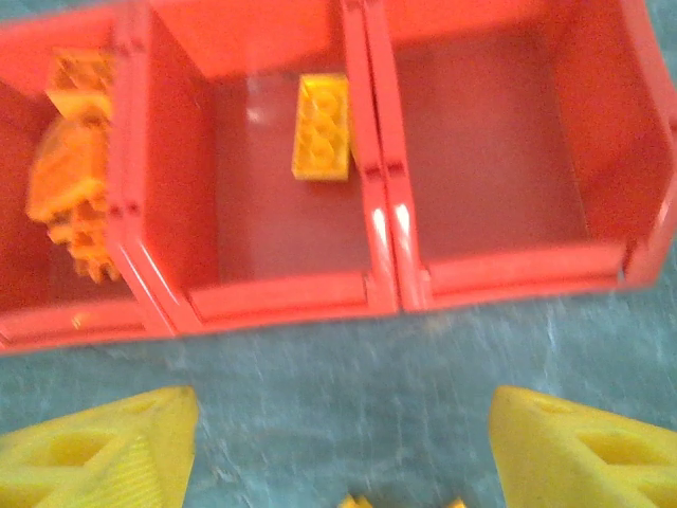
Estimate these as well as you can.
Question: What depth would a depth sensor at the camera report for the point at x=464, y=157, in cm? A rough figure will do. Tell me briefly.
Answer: Close to 25 cm.

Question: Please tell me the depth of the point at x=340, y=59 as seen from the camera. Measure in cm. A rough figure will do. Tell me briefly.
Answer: Its depth is about 27 cm.

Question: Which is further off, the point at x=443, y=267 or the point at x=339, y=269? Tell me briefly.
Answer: The point at x=339, y=269 sits farther back.

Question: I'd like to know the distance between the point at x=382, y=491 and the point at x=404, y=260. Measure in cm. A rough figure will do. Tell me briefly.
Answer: roughly 13 cm

